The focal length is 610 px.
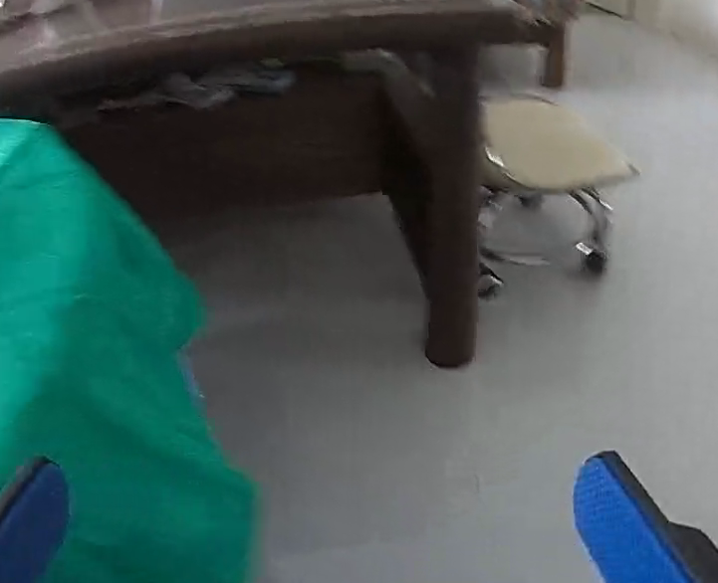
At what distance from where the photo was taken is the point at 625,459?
70.9cm

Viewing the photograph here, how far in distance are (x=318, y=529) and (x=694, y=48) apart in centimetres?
249.7

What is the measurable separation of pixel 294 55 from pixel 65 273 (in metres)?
0.350

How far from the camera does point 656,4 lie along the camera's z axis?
2.344m

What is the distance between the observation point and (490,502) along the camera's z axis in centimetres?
67.3

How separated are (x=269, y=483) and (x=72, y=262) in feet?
1.560

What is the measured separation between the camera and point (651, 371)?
2.696ft

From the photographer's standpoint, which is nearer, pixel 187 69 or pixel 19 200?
pixel 19 200

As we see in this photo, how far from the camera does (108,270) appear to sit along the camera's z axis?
296 millimetres

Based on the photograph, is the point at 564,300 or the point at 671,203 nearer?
the point at 564,300

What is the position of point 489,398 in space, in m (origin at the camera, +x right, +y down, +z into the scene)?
(0.174, 0.141, 0.795)

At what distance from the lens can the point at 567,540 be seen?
0.628 m

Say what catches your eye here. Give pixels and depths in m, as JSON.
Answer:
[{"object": "dark polished wooden table", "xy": [218, 36], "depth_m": 0.522}, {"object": "cream wheeled stool", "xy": [559, 155], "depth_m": 0.880}]

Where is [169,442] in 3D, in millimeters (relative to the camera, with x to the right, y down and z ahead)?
(-82, 66, 254)

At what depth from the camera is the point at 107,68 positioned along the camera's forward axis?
1.680ft

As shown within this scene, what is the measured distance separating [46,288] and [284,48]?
359mm

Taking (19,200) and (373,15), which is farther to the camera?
(373,15)

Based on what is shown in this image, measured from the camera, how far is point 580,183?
2.712 ft
